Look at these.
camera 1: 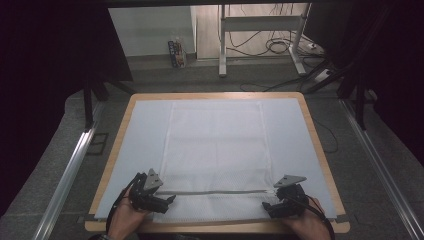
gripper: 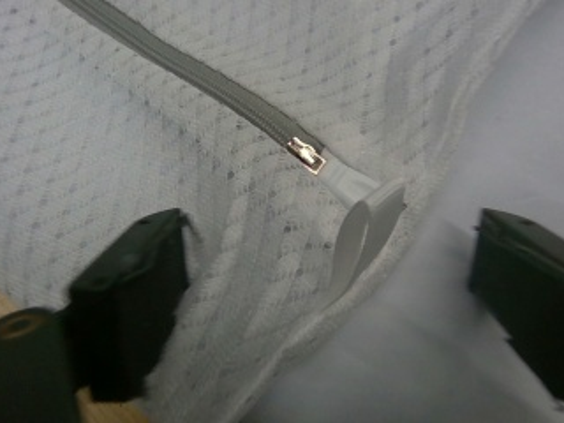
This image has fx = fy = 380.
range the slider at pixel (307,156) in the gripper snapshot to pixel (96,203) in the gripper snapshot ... 6.1 cm.
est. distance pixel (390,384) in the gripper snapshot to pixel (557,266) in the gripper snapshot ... 6.1 cm.
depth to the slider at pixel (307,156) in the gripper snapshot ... 10.0 cm.
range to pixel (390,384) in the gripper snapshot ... 11.0 cm.
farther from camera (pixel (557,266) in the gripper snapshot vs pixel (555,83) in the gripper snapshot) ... Pixel (555,83) in the gripper snapshot.
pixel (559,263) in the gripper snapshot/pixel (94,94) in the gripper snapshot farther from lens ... Pixel (94,94) in the gripper snapshot.
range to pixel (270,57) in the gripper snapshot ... 12.0 cm.
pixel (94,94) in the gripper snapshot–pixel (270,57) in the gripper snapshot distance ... 5.7 cm.
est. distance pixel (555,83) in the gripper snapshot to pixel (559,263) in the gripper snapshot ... 8.2 cm.
